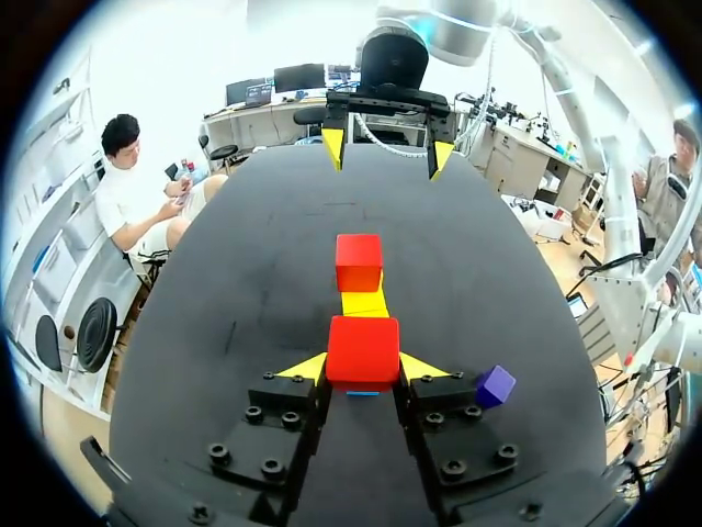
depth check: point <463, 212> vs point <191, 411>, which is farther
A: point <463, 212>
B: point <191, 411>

A

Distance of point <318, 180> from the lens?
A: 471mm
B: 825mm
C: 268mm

A

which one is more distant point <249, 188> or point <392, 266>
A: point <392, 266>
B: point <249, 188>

B

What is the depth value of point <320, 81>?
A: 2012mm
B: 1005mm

A

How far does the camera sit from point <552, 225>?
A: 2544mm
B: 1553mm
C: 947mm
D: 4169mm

B

